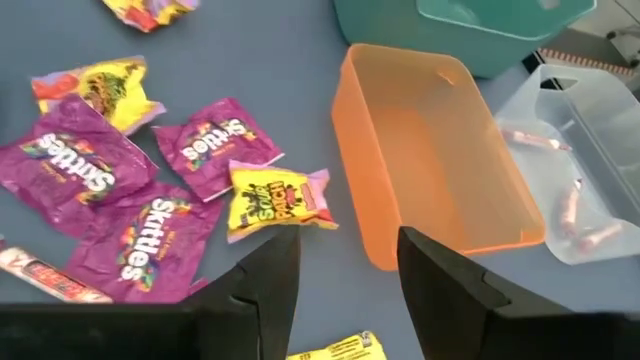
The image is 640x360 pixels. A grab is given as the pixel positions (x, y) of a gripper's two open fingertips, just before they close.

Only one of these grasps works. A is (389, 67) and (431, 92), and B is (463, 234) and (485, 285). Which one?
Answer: B

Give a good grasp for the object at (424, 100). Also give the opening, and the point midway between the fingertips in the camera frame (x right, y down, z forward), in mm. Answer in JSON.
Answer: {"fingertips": [[330, 179], [391, 168]], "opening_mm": 55, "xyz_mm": [30, -6, 246]}

